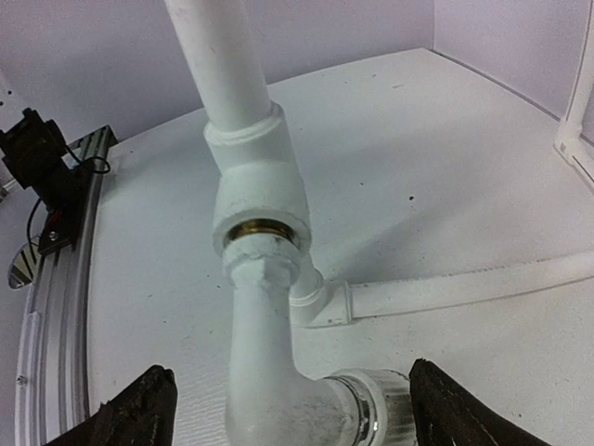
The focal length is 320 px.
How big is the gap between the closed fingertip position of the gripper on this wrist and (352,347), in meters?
0.147

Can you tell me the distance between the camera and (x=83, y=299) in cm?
29.6

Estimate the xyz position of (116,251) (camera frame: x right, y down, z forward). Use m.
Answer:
(-0.208, 0.033, 0.344)

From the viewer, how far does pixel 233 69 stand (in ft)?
0.327

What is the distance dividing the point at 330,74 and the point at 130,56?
1.228 ft

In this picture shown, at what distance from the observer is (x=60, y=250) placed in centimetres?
35.1

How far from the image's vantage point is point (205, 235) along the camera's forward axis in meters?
0.335

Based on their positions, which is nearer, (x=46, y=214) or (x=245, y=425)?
(x=245, y=425)

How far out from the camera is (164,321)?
10.63 inches

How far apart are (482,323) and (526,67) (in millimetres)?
486

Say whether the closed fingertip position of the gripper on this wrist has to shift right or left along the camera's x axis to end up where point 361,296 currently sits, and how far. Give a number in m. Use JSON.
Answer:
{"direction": "right", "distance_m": 0.049}

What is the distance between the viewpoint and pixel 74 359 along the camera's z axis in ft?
0.800

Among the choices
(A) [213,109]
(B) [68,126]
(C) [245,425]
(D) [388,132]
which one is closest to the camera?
(C) [245,425]

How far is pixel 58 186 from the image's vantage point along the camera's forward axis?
0.370 metres

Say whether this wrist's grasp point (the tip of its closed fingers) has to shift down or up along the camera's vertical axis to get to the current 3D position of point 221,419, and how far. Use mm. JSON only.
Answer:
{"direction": "down", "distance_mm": 95}

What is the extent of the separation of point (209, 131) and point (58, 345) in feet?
0.970

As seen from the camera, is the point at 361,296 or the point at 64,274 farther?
the point at 64,274

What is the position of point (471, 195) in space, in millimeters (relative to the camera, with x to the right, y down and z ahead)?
(195, -30, 306)

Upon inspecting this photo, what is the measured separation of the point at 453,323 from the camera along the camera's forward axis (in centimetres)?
22.2

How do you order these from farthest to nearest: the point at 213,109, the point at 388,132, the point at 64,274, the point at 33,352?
the point at 388,132
the point at 64,274
the point at 33,352
the point at 213,109

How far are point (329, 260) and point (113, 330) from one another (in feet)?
0.728

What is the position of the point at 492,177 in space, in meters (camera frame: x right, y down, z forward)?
(0.233, -0.053, 0.317)

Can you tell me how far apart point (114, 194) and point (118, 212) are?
0.048m

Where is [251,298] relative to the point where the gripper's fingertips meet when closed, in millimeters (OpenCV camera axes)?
(-14, -28, 2)

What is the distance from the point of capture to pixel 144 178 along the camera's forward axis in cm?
43.5

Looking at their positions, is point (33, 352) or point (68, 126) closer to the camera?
point (33, 352)

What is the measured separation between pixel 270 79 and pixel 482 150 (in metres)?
0.416
